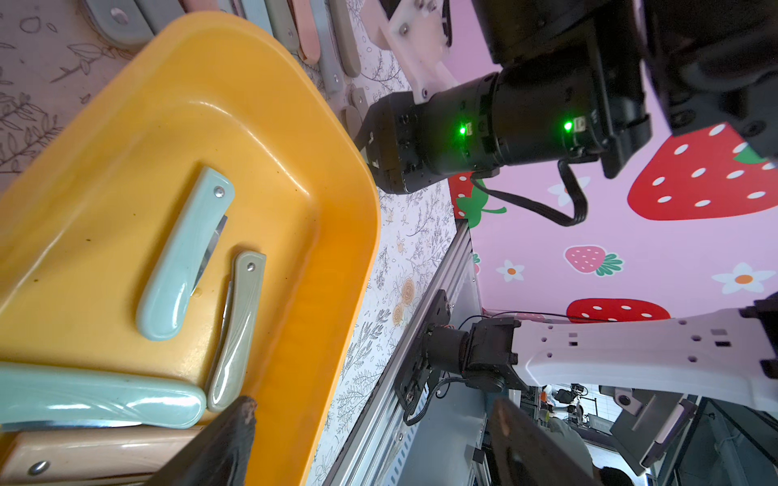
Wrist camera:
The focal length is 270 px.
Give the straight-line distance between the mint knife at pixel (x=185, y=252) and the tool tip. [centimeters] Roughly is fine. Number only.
14
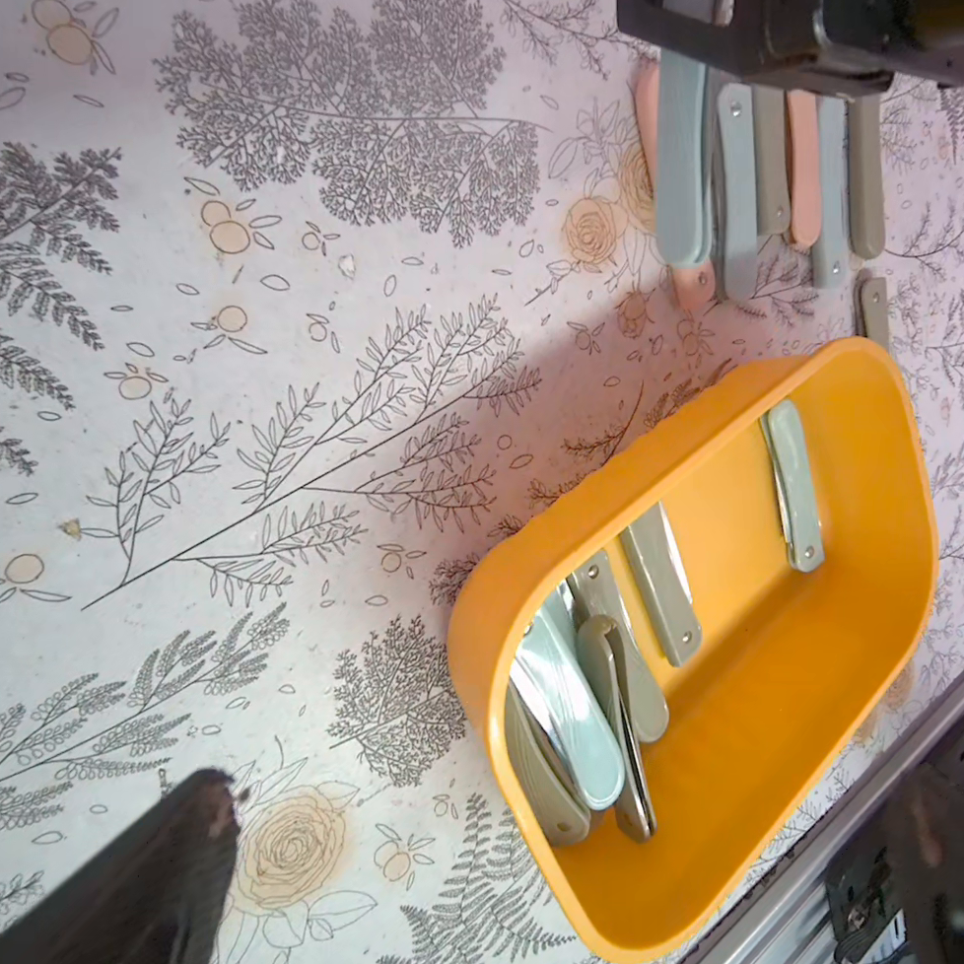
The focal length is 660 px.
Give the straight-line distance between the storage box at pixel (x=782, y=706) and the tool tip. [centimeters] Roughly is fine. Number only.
27
